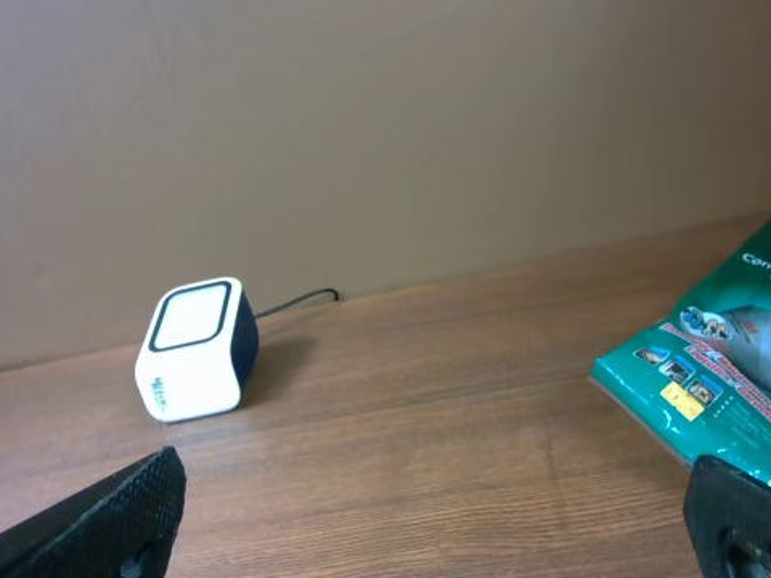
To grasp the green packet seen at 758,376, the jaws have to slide right.
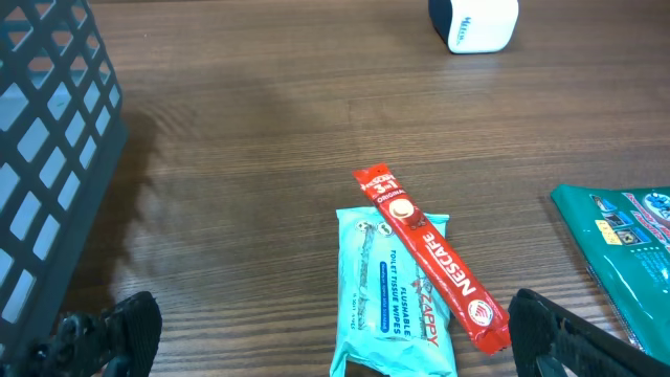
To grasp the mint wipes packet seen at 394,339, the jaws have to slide right.
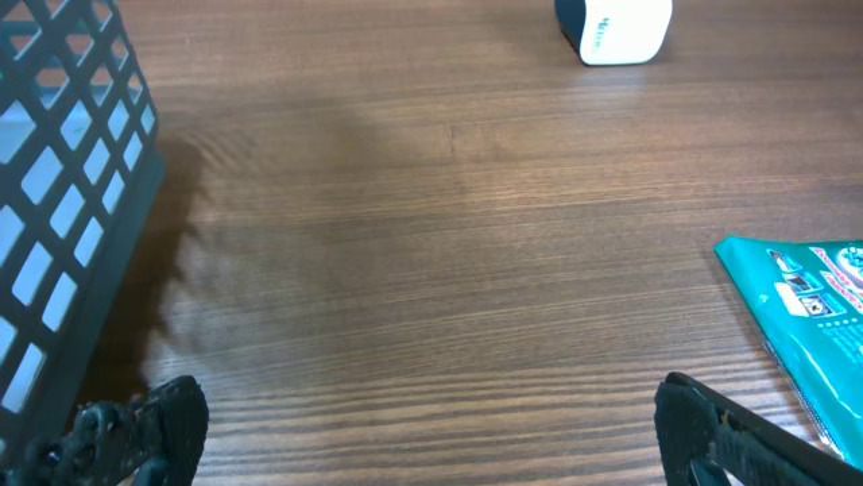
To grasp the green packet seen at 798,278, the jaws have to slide right.
